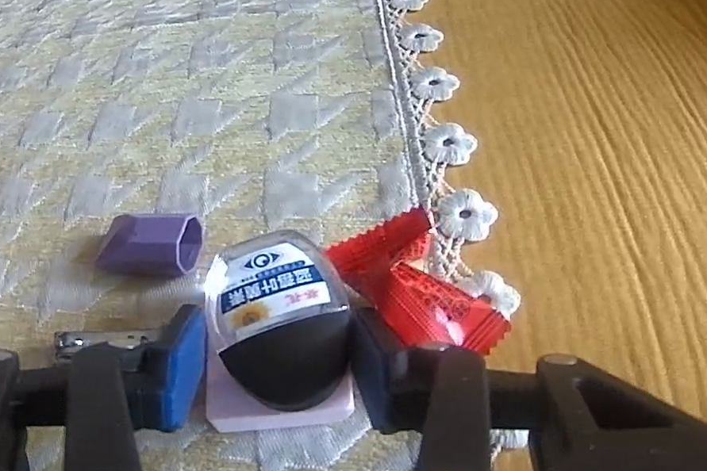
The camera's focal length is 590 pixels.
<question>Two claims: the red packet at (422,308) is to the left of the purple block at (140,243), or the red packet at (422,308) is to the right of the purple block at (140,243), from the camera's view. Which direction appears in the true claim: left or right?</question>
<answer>Right</answer>
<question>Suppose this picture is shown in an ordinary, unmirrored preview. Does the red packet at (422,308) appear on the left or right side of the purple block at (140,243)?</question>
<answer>Right</answer>
